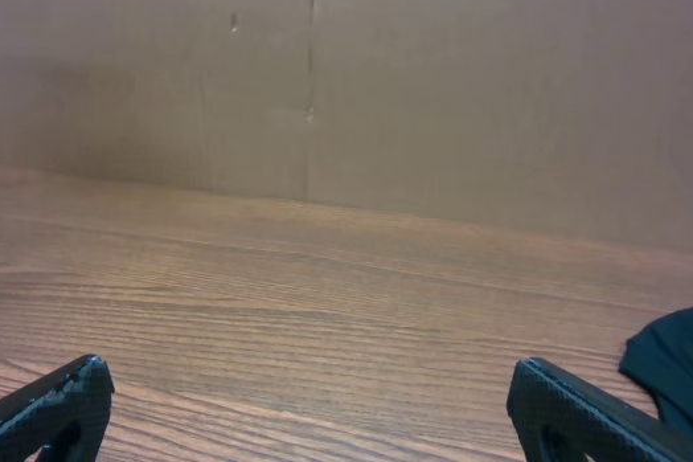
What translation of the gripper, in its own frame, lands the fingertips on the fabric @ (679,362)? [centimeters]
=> Right 31.3 cm, then down 18.7 cm, then forward 21.0 cm
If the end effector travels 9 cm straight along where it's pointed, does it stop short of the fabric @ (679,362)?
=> Yes
